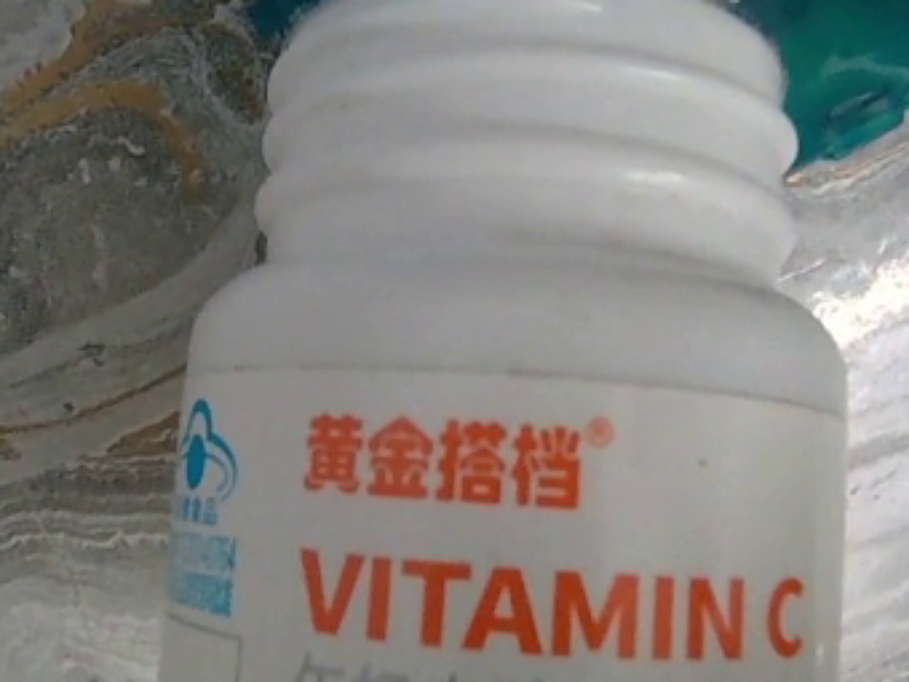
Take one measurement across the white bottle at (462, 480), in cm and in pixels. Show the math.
Physical size ≈ 4.1 cm
Edges: (181, 473), (844, 491)
Size in pixels = √((844 − 181)² + (491 − 473)²) = 663 px
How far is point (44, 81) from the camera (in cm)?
10.2
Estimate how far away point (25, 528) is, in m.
0.115
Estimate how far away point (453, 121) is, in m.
0.061
